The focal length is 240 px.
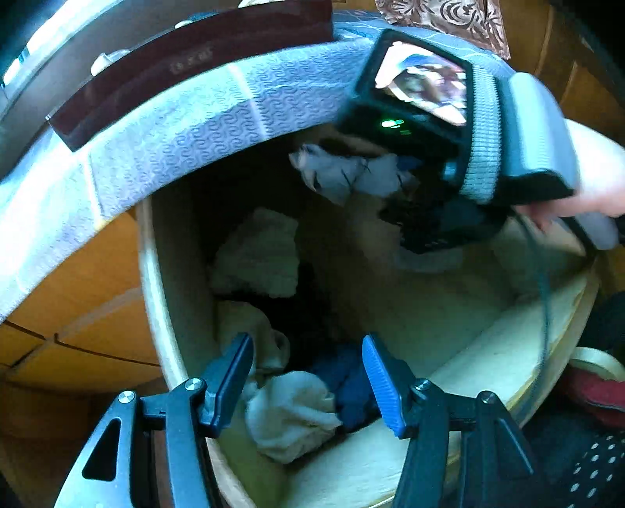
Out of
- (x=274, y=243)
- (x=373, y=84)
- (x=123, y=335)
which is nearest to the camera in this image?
(x=373, y=84)

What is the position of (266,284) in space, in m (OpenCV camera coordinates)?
(-0.033, 0.009, 0.188)

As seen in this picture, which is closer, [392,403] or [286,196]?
[392,403]

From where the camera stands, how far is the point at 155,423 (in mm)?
63

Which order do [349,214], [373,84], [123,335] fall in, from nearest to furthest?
[373,84]
[349,214]
[123,335]

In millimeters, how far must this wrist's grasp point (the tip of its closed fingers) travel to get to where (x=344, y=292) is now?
106

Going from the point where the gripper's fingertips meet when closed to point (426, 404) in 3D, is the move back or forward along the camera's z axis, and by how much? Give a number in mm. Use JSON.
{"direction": "back", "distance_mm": 64}

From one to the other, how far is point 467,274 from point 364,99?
0.784 ft

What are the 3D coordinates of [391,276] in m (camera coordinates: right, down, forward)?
(0.085, 0.004, 0.234)

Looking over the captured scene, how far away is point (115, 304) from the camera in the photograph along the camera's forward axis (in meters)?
0.27

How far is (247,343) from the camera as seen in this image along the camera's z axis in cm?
10.8

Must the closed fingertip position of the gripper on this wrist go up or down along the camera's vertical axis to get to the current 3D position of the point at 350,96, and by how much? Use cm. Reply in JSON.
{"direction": "up", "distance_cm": 10.1}

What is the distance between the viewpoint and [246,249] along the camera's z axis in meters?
0.19

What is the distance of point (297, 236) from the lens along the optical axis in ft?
0.83

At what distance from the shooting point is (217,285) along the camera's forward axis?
0.19m

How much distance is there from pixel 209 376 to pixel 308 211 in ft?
0.71

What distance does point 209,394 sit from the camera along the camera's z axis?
0.07 metres

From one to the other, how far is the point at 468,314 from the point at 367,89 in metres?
0.24

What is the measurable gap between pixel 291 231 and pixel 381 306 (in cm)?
11.1

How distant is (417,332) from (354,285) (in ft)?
0.26

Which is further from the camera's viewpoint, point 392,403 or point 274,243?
point 274,243

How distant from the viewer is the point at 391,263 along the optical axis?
9.38 inches

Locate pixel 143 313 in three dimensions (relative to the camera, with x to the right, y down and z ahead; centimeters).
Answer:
(-26.7, 6.6, 32.2)

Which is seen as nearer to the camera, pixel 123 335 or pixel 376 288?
pixel 376 288

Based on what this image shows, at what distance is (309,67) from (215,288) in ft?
0.57

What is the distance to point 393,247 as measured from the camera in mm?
243

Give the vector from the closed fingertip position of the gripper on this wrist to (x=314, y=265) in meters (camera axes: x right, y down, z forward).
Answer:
(0.006, -0.041, 0.110)
